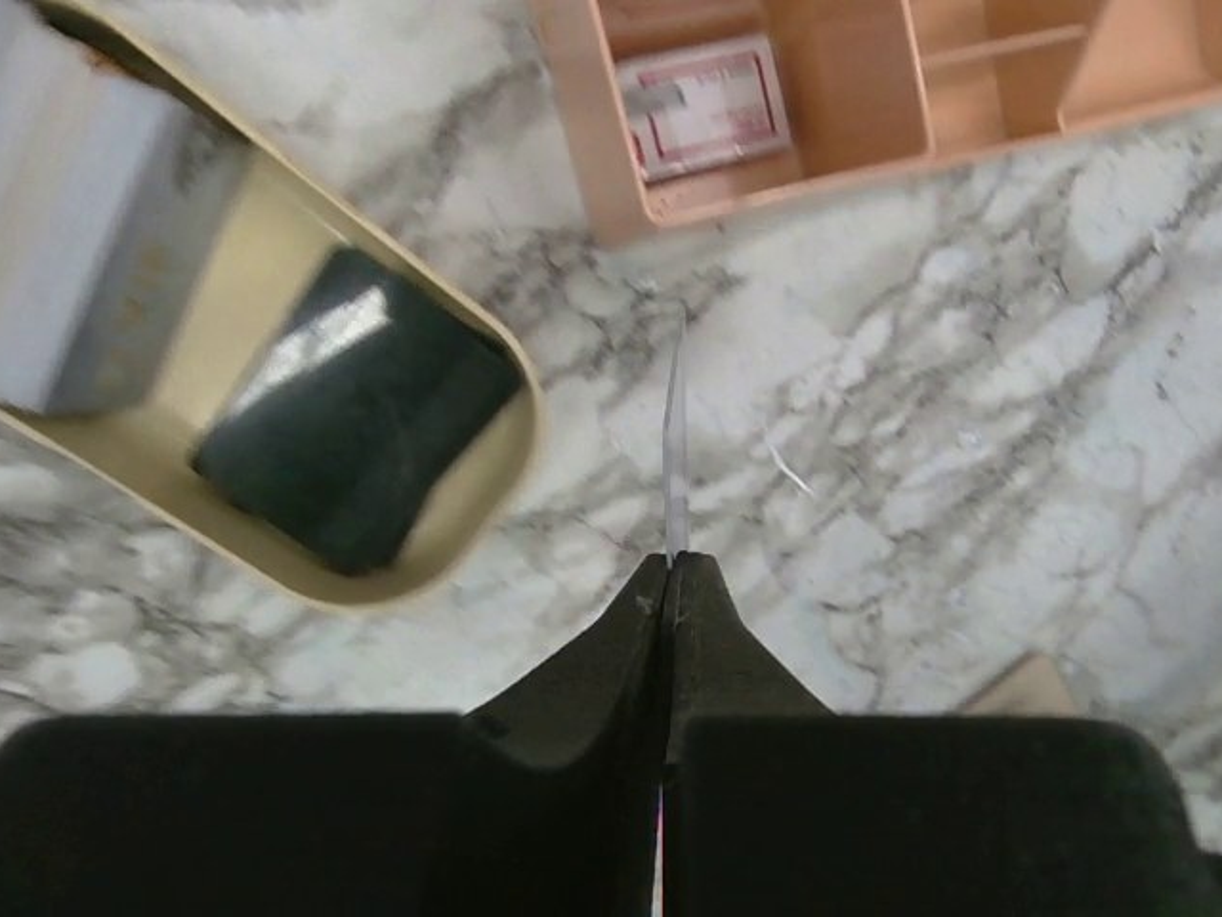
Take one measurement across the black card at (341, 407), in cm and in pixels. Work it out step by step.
Actual span ≈ 6.5 cm
Endpoints: (266, 354), (439, 476)
Apparent span = sqrt((439 - 266)^2 + (476 - 354)^2) = 212 px
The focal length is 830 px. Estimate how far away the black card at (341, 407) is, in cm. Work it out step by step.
Distance from the camera = focal length * actual span / apparent span = 830 * 6.5 / 212 = 25.4 cm
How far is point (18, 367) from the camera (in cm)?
20.0
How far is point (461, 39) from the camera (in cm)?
26.8
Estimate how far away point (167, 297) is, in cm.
23.9
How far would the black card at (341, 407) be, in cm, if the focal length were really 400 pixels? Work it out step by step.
Distance from the camera = focal length * actual span / apparent span = 400 * 6.5 / 212 = 12.3 cm
